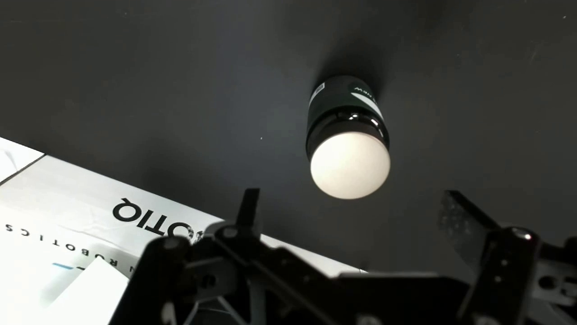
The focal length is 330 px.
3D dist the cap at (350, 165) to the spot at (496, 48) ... 18.3 cm
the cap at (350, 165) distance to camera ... 22.6 cm
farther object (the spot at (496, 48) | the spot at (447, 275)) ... The spot at (447, 275)
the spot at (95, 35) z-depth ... 31.2 cm
